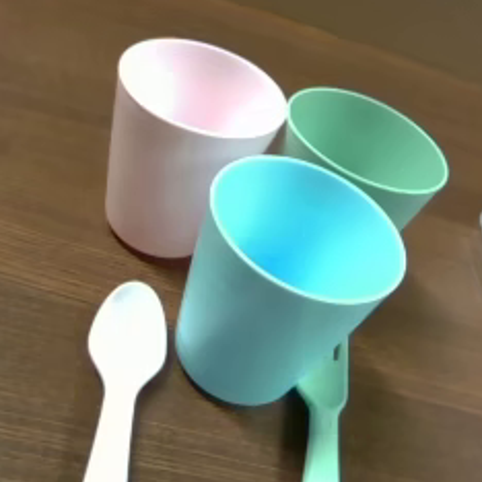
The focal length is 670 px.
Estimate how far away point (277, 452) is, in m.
0.271
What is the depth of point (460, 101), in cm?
55.7
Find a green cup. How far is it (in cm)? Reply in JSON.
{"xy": [349, 134], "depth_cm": 32.8}
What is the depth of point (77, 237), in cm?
32.3
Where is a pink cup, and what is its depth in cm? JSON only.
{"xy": [202, 104], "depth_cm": 32.4}
